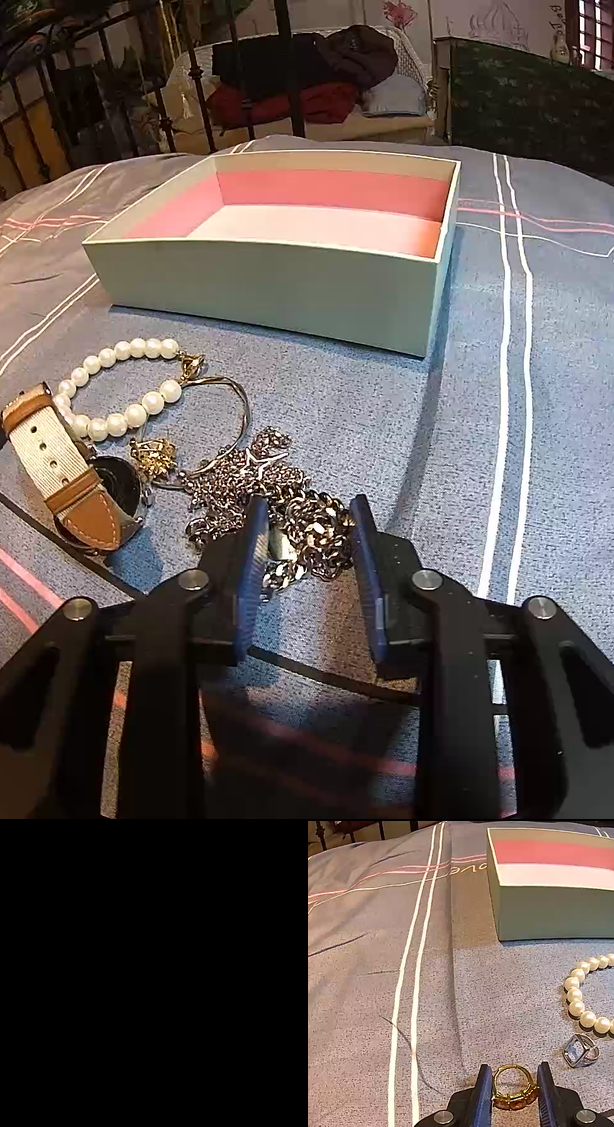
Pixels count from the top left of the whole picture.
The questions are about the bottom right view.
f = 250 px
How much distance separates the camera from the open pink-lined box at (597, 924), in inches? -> Somewhere near 6.9 in.
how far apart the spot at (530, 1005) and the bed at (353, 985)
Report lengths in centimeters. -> About 13.4 cm apart.
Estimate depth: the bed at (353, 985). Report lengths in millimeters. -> I'd estimate 186 mm.
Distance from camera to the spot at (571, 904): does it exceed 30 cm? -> no
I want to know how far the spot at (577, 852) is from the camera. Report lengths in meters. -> The spot at (577, 852) sits about 0.266 m away.
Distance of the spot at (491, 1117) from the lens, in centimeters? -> It's 10.6 cm away.
